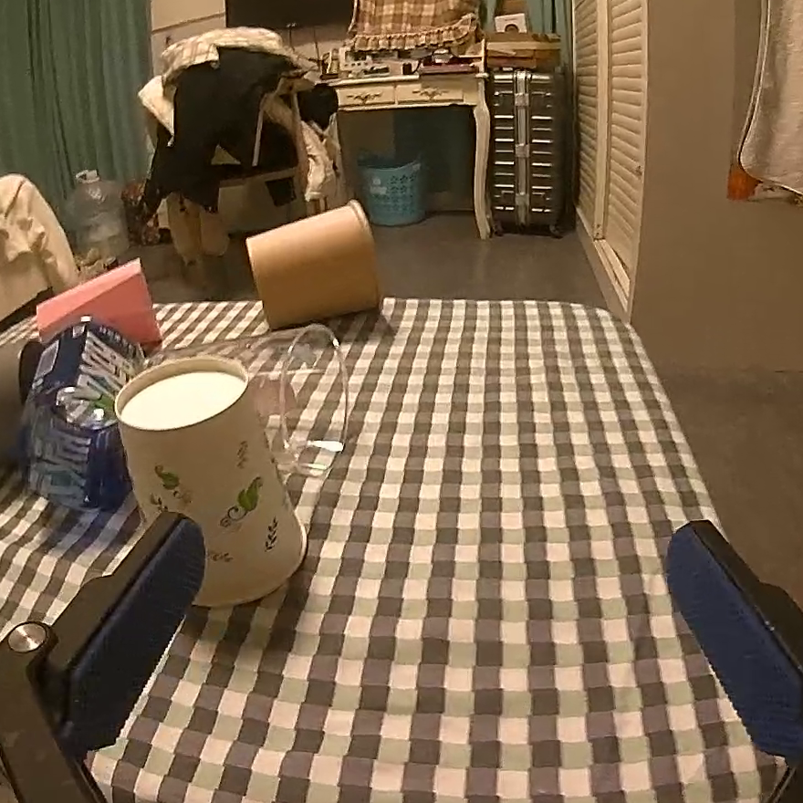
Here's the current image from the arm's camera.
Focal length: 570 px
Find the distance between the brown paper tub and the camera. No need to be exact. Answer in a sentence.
The brown paper tub is at a depth of 15 in.
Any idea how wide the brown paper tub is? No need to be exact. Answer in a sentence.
To grasp the brown paper tub, the gripper must open about 3 in.
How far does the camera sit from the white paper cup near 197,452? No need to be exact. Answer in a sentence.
The white paper cup near 197,452 appears at a camera distance of 7 in.
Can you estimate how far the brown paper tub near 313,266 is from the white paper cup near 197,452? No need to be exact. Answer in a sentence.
Taking depth into account, the white paper cup near 197,452 and the brown paper tub near 313,266 are 9 in apart.
